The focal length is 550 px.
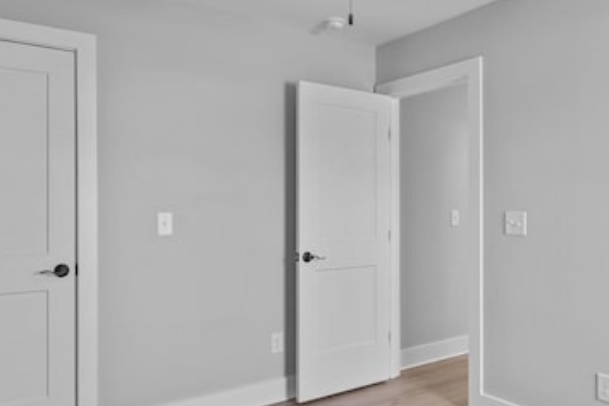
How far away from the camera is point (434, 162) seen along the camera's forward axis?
454 cm

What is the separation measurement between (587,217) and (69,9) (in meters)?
2.83

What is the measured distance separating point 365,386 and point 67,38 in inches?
110

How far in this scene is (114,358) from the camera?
295 cm

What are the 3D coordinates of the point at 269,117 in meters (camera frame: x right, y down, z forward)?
(-0.22, -0.53, 3.56)

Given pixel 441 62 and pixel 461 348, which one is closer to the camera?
pixel 441 62

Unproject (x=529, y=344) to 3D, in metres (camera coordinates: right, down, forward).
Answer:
(1.25, 0.79, 2.92)

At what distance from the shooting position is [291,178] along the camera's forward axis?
3634mm

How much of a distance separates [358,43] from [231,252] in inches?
69.8

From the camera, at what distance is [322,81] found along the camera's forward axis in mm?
3835

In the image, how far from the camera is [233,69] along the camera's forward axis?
3.44 m

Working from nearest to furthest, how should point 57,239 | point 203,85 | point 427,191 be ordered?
point 57,239, point 203,85, point 427,191

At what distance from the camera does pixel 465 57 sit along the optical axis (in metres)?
3.38

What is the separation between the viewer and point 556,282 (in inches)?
110

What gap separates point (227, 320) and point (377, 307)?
3.62ft

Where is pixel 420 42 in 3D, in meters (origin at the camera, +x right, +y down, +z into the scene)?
(0.78, -1.05, 3.71)

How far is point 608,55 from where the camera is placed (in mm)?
2634

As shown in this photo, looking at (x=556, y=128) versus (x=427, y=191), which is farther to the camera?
(x=427, y=191)

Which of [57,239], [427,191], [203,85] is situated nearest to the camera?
[57,239]

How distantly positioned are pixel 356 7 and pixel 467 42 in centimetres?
70

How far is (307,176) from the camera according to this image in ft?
11.5

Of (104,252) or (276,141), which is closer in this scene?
(104,252)

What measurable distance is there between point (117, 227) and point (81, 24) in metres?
1.06
